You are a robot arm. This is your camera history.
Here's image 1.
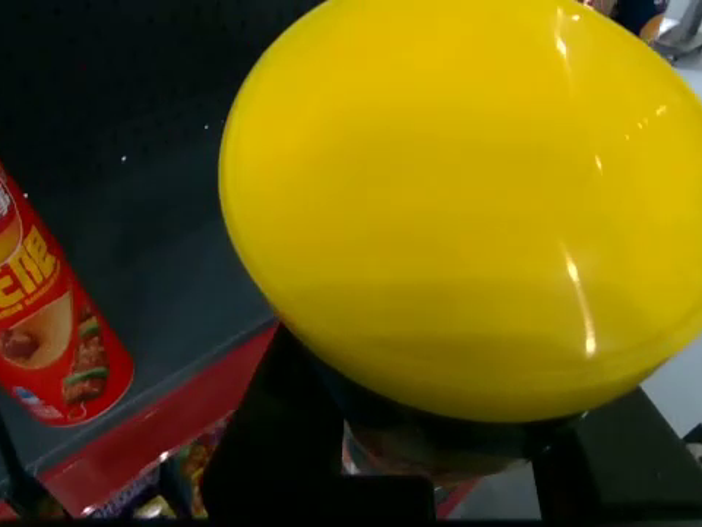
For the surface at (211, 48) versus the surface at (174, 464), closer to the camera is the surface at (174, 464).
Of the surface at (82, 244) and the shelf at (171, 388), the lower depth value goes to the shelf at (171, 388).
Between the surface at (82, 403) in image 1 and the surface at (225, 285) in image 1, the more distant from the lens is the surface at (225, 285) in image 1.
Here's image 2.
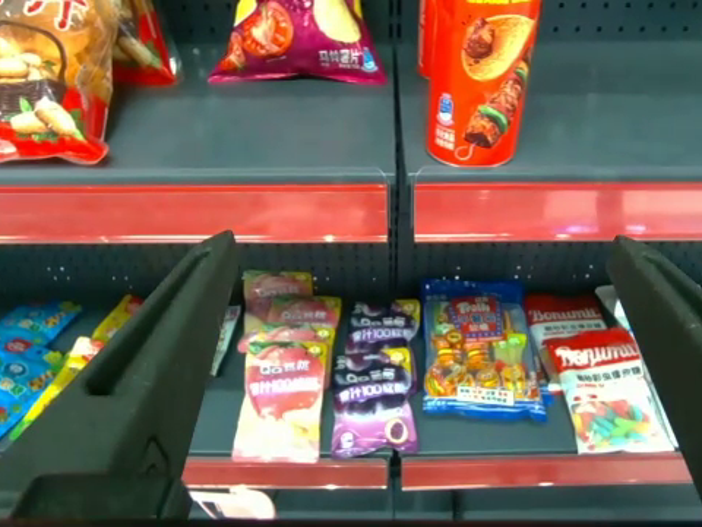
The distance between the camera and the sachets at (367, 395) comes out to 64.7 centimetres.
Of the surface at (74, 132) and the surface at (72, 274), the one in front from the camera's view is the surface at (74, 132).
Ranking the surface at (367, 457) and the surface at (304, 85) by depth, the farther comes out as the surface at (367, 457).
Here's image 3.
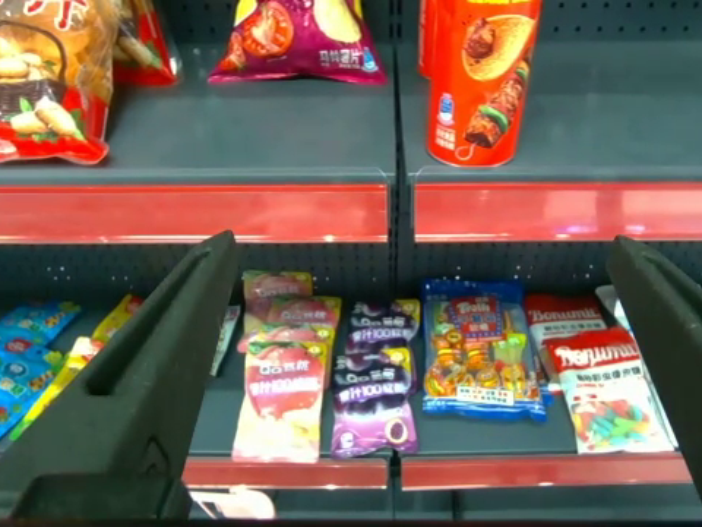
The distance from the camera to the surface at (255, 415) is 64.4 centimetres.
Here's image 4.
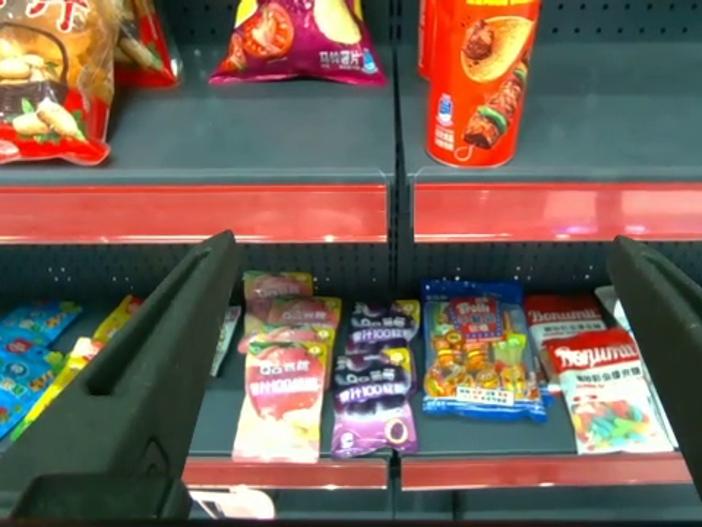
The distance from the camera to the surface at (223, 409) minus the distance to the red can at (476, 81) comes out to 38.9 centimetres.
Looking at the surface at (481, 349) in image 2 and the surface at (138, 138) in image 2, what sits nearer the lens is the surface at (138, 138) in image 2.
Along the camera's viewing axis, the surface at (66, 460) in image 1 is 30.7 centimetres out.
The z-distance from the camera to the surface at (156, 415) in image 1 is 32.9 centimetres.
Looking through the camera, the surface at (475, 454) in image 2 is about 59.3 centimetres away.
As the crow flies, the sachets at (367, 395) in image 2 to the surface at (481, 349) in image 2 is 17.5 centimetres.
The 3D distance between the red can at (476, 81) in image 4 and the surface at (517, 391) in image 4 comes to 45.6 centimetres.
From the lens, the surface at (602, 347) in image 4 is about 64.7 centimetres away.
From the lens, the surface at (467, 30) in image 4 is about 27.7 centimetres away.
